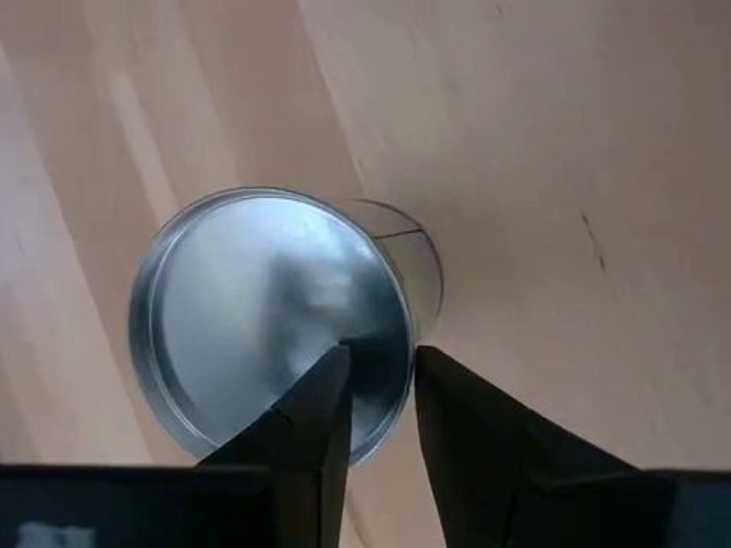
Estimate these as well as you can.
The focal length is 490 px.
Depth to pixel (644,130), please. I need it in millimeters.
Approx. 171 millimeters

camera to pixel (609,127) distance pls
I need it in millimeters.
Approx. 173 millimeters

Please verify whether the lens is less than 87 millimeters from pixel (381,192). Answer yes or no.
No

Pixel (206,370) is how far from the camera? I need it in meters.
Approx. 0.121 meters

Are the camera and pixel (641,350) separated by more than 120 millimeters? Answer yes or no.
Yes

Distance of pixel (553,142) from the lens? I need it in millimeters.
Approx. 177 millimeters

